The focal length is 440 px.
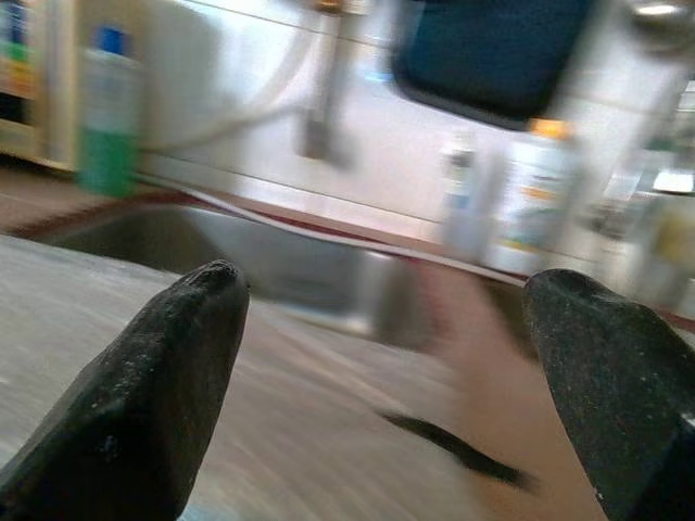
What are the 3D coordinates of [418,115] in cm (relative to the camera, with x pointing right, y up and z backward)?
(10.8, 21.6, -67.7)

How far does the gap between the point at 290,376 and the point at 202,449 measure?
0.19 meters

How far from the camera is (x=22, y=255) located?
1.055 ft

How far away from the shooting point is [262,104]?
685 mm

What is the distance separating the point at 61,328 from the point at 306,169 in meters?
0.50

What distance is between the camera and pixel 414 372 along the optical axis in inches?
12.27

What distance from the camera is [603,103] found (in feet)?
2.06

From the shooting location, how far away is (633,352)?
6.8cm

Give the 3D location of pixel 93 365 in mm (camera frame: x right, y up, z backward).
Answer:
(-37, -16, -63)

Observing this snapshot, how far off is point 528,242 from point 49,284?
1.910ft

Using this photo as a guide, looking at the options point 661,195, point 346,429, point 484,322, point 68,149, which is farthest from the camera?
point 661,195

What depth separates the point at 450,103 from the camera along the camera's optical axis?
0.64 m

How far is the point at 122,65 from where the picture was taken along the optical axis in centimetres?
51.5

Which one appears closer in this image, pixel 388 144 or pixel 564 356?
pixel 564 356

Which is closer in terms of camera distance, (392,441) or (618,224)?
(392,441)

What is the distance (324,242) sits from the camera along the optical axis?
644mm

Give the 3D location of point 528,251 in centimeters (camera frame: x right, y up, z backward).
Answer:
(26.5, 0.5, -64.2)

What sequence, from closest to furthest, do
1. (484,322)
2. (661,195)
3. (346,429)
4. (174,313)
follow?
(174,313) → (346,429) → (484,322) → (661,195)

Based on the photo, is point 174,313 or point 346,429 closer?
point 174,313

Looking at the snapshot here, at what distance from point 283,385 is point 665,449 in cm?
21.6

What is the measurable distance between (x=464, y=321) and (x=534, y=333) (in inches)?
14.50

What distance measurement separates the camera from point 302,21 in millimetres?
646

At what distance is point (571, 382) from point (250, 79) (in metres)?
0.69
